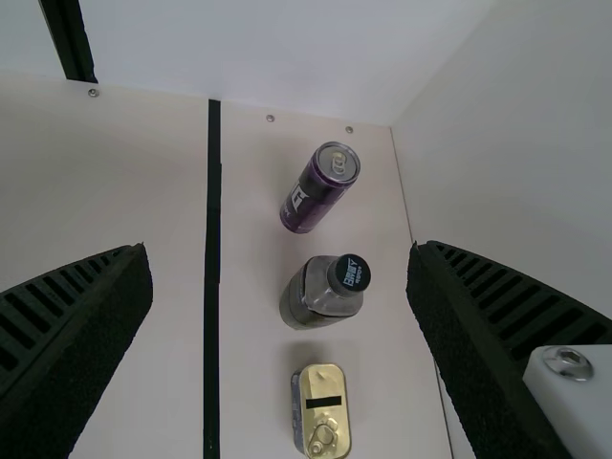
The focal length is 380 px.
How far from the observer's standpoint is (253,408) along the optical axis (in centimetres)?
43.9

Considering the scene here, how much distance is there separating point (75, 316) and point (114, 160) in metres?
0.482

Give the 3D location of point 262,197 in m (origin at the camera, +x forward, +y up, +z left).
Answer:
(0.549, 0.046, 0.064)

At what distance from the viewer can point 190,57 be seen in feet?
1.675

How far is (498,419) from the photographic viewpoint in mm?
61

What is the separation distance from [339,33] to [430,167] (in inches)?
9.25

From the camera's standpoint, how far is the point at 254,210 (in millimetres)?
537

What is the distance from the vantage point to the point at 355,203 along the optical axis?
0.598 m

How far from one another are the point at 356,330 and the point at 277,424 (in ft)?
0.513

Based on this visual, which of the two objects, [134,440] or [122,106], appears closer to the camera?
[134,440]

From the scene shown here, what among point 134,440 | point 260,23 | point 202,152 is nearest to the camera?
point 134,440

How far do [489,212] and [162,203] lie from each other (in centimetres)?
42.1

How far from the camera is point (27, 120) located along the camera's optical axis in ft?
1.582

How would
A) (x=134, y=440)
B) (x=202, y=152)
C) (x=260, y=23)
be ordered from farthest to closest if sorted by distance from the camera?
(x=202, y=152), (x=260, y=23), (x=134, y=440)

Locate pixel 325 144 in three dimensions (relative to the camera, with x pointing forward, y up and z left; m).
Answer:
(0.430, 0.096, -0.022)

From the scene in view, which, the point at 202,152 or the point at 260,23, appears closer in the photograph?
the point at 260,23

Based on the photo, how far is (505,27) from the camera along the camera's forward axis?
45.3 centimetres

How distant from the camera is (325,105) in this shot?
2.044 ft

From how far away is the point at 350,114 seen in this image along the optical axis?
0.648 metres

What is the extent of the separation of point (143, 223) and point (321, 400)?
1.009 ft

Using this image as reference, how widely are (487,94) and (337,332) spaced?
36.6 centimetres

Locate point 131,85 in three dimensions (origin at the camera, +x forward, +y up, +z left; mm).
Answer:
(545, 210, 256)
